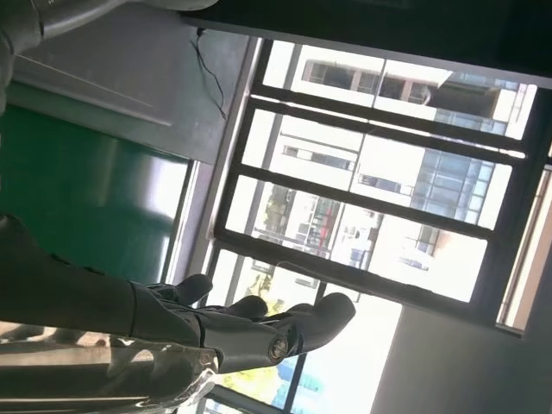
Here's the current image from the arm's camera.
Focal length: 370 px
Measure how far the point at 297,187 and the point at 372,67 are from each other. I need it in meters. Round it. Just the number.

1.1

From this vantage point, how far off is the point at 269,292 (meters)? Round it. Just the number.

3.0

Camera-to-point at 481,40 range (meters)? Round it. Just the number.

0.5

Find out if the point at 372,67 is farther than 6.4 m from the camera

no

What's the camera depth reading for the point at 452,183 (meters)? Round it. Just the number.

2.6

For this image, determine the depth of the point at 535,217. I need it in meters. Round it. Just the number.

2.4

The point at 297,187 closer than 5 m to the lens?

yes

How far is the point at 337,196 from me, looking through this camera (meters)? Round it. Just the number.

2.9

